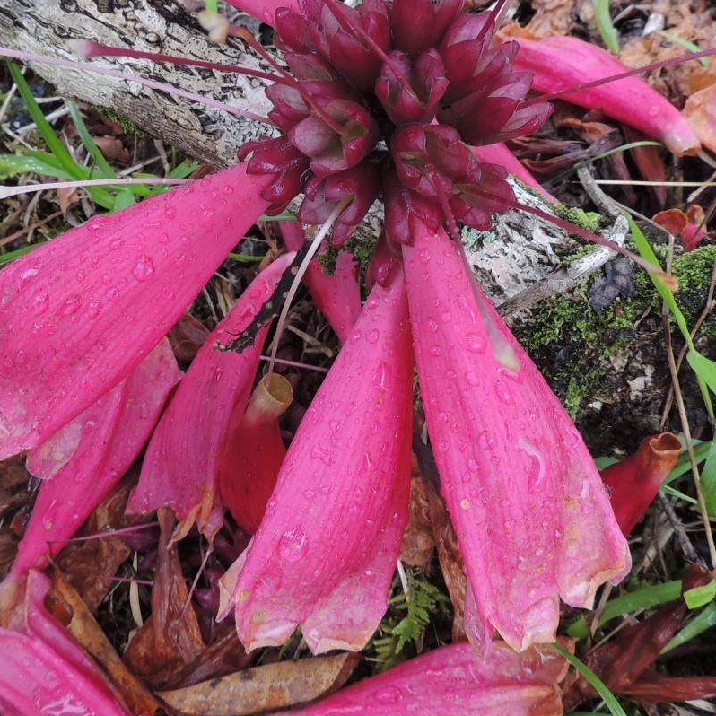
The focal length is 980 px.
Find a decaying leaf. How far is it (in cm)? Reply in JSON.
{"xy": [263, 687], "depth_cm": 20.1}
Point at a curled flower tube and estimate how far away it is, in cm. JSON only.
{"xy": [505, 459], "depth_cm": 15.9}
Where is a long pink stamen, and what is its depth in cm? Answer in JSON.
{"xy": [712, 51], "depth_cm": 17.1}
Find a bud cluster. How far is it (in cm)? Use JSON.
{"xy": [395, 100], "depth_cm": 16.8}
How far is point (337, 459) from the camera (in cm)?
16.4
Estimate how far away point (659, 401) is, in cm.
20.7
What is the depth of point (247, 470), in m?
0.203
